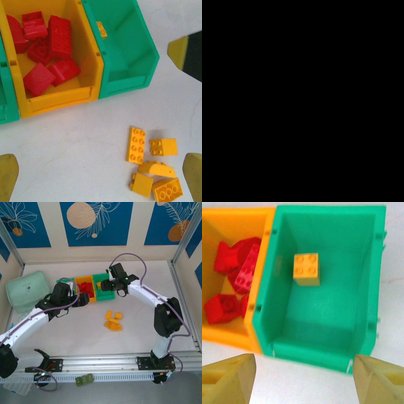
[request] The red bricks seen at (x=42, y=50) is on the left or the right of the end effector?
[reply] left
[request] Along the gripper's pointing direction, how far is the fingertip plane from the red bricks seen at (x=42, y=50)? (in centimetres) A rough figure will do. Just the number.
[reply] 20
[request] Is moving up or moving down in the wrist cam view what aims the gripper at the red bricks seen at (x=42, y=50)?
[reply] up
